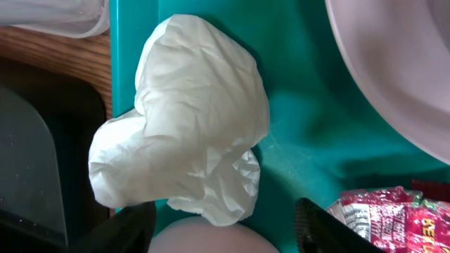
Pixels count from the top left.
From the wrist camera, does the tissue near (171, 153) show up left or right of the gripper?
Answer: Left.
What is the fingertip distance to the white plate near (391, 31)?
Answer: I'd put it at 3.6 in.
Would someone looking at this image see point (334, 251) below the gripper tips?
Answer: Yes.
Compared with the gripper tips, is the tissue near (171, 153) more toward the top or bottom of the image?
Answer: The tissue near (171, 153) is nearer the top of the image than the gripper tips.
